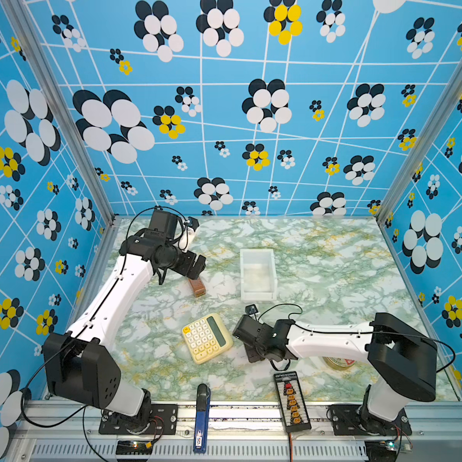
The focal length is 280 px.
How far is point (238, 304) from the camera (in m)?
0.970
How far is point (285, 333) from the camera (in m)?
0.615
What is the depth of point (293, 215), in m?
1.263
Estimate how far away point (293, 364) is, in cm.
84.3
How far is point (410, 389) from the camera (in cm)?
45.7
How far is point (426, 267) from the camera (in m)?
0.988
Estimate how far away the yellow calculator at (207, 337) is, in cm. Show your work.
Edge pixels: (198, 319), (216, 355)
Real span ~ 12.2 cm
Span in pixels = sqrt((216 - 198)**2 + (355 - 319)**2) = 40 px
Distance = focal length * real span / span in pixels = 280 * 12.2 / 40 = 85.4 cm
